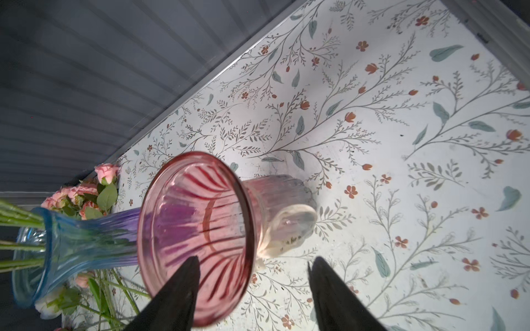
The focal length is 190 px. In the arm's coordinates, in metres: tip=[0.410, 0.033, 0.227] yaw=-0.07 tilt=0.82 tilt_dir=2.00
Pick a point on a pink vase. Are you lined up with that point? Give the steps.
Pink vase: at (210, 216)
Where the gripper would land if it went straight down: (254, 266)
Error right in the picture ≈ -0.068 m
Error up in the picture ≈ 0.020 m
Picture right, in the arm's axes = (cos(yaw), sin(yaw)) = (cos(-0.07), sin(-0.07)) = (0.998, -0.070)
Picture up, in the arm's axes = (-sin(yaw), cos(yaw)) = (0.070, 0.998)
Move = error right × picture right + error up × picture up = -0.068 × (0.998, -0.070) + 0.020 × (0.070, 0.998) = (-0.066, 0.025) m
Target = tip + move = (0.410, 0.033) + (-0.066, 0.025) = (0.344, 0.058) m
Length of the move = √((-0.066)² + 0.025²) = 0.071 m
Lined up (within 0.02 m)? 0.071 ≥ 0.02, so no
